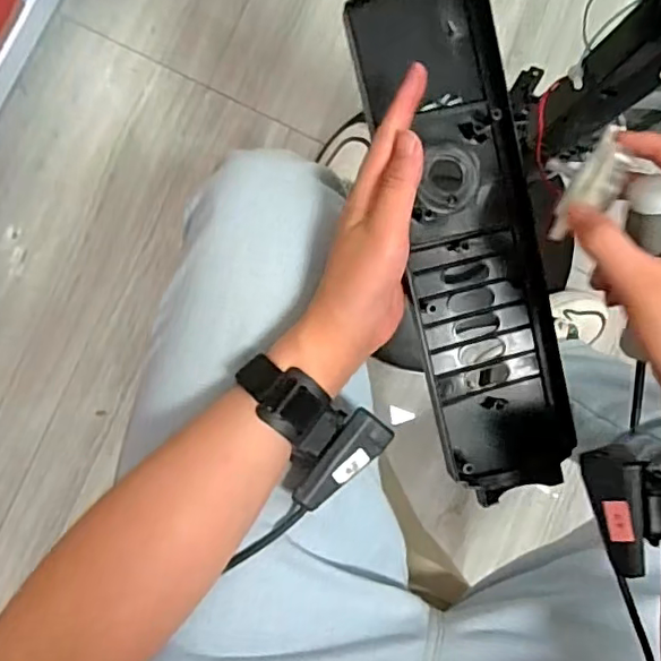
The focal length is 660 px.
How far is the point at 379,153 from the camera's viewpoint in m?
0.390

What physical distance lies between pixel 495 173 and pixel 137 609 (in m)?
0.337

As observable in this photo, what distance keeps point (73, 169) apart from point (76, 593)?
0.791 m

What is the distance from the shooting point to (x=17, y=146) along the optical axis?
985 mm

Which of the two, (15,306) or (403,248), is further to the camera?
(15,306)

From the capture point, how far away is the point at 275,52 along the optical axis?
102.2cm

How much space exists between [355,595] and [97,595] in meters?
0.173

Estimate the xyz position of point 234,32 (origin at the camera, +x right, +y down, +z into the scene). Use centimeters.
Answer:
(-13.7, -44.0, 101.6)

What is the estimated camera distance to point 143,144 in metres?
1.007

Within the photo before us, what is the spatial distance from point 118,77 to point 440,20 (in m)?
0.707

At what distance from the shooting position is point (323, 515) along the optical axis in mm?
441

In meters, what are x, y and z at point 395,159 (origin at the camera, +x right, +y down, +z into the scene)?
(0.039, -0.098, 0.382)

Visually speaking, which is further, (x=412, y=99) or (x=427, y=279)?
(x=427, y=279)

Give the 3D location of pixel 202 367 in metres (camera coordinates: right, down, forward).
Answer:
(-0.078, 0.023, 0.421)

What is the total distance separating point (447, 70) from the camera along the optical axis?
17.11 inches

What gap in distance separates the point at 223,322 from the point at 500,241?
0.627ft

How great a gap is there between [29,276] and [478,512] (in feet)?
2.443

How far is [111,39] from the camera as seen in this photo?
3.299 feet

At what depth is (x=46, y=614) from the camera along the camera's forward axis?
32.2 cm

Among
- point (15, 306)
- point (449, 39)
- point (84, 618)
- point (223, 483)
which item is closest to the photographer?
point (84, 618)

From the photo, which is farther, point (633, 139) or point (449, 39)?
point (449, 39)

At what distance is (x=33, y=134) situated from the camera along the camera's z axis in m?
0.990

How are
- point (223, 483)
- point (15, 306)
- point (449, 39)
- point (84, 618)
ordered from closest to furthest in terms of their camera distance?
point (84, 618), point (223, 483), point (449, 39), point (15, 306)
